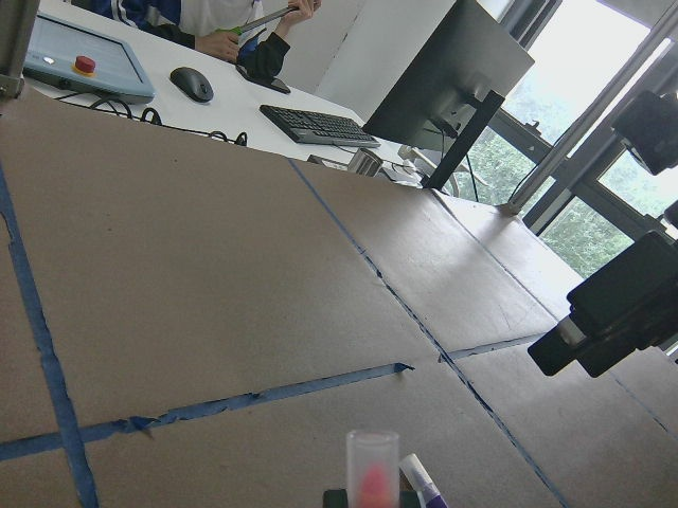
[request] closest to cam between the keyboard at x=319, y=124 and point x=74, y=90?
Options: the keyboard at x=319, y=124 | point x=74, y=90
[reply] point x=74, y=90
[request] closest to cam between point x=249, y=239 and point x=592, y=291?
Options: point x=249, y=239 | point x=592, y=291
[reply] point x=592, y=291
[request] closest to cam between point x=590, y=424 and point x=226, y=312?
Options: point x=590, y=424 | point x=226, y=312
[reply] point x=226, y=312
[request] How far apart, point to point, are the keyboard at x=319, y=124 and point x=27, y=90?
Options: 0.631 m | 0.891 m | 1.257 m | 0.447 m
[reply] 0.891 m
[request] Tell me the distance from the viewpoint to point x=27, y=90.
Options: 0.498 m | 0.341 m
[reply] 0.498 m
